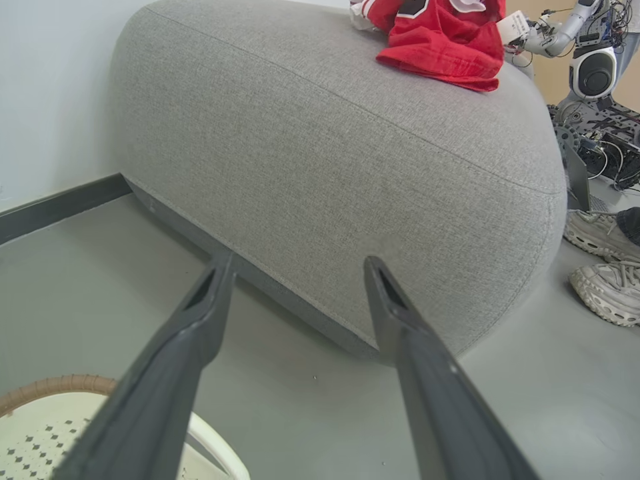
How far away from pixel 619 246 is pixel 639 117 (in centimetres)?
71.6

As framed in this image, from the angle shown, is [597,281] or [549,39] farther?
[549,39]

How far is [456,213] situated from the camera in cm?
27.9

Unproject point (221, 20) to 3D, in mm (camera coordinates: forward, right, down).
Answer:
(332, -102, -229)

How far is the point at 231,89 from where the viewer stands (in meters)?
0.31

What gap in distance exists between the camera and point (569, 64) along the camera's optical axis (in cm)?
150.7

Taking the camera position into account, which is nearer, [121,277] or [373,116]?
[373,116]

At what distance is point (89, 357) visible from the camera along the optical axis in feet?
1.11

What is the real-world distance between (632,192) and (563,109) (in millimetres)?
431

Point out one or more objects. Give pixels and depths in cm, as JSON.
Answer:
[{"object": "clothing", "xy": [441, 41], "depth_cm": 31.5}]

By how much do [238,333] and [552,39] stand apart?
1.85 meters

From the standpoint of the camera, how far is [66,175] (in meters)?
0.45

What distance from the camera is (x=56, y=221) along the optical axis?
45.0 cm

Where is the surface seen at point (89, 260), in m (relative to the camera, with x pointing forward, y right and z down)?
(0.428, -0.325, 0.028)

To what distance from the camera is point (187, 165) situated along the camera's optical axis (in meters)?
0.36

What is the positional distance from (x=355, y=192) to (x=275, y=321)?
25.6 cm

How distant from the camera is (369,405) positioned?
0.43 metres

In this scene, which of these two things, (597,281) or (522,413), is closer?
(522,413)
